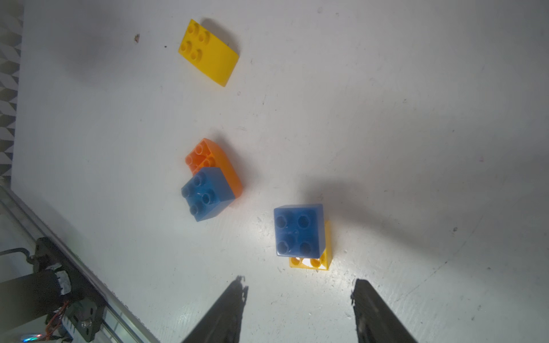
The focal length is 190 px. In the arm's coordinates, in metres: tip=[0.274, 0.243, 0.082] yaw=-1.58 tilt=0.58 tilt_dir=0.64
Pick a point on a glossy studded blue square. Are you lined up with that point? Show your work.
Glossy studded blue square: at (298, 230)
Spot straight below the gripper: (304, 265)
Error right in the picture ≈ -0.004 m
Error up in the picture ≈ 0.019 m
Picture right, in the arm's axes = (cos(yaw), sin(yaw)) = (cos(-1.58), sin(-1.58)) = (-0.009, -1.000)
Picture up, in the arm's axes = (-sin(yaw), cos(yaw)) = (1.000, -0.009)
Move = error right × picture right + error up × picture up = -0.004 × (-0.009, -1.000) + 0.019 × (1.000, -0.009) = (0.019, 0.004) m
Target = tip + move = (0.274, 0.243) + (0.019, 0.004) = (0.293, 0.247) m
Length of the move = √(0.019² + 0.004²) = 0.019 m
Lined up (within 0.02 m)? 0.019 < 0.02, so yes
